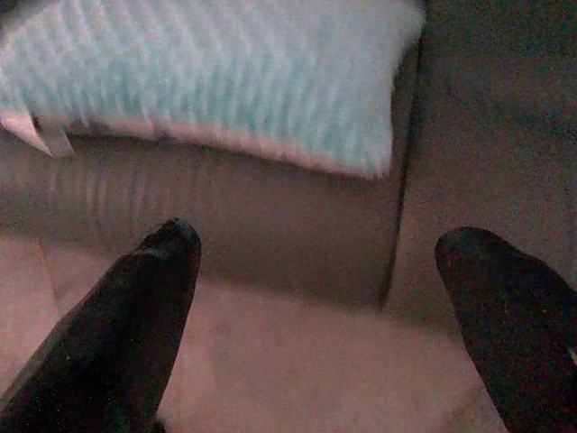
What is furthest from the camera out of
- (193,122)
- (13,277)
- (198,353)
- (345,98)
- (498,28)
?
(13,277)

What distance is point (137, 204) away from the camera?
1.244 feet

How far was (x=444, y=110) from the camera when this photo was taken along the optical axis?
398 mm

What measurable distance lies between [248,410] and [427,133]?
576mm

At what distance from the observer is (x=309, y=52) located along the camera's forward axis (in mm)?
286

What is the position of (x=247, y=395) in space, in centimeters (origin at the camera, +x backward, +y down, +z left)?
(-67.8, 34.2, 7.6)

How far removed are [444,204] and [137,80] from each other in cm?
29.9

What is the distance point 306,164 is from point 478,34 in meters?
0.337

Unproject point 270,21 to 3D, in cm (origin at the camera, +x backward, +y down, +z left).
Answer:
(-30.7, -16.3, 1.5)

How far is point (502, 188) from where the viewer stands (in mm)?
338

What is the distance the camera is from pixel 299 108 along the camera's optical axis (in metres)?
0.279

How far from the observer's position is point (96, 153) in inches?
15.20

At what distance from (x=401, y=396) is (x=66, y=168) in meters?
0.643

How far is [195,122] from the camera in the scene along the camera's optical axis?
1.044 feet

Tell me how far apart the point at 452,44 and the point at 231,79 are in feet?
1.070

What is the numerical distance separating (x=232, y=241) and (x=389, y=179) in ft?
0.538

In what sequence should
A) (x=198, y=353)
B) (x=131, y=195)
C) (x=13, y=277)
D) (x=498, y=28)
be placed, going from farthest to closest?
(x=13, y=277) → (x=198, y=353) → (x=498, y=28) → (x=131, y=195)

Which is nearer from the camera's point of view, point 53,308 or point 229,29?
point 229,29

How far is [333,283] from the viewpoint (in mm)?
381

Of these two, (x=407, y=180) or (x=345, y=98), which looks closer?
(x=345, y=98)

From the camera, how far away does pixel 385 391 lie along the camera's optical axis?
2.166ft

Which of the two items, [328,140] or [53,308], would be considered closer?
[328,140]

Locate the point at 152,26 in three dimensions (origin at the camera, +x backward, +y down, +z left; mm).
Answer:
(-327, -169, 122)
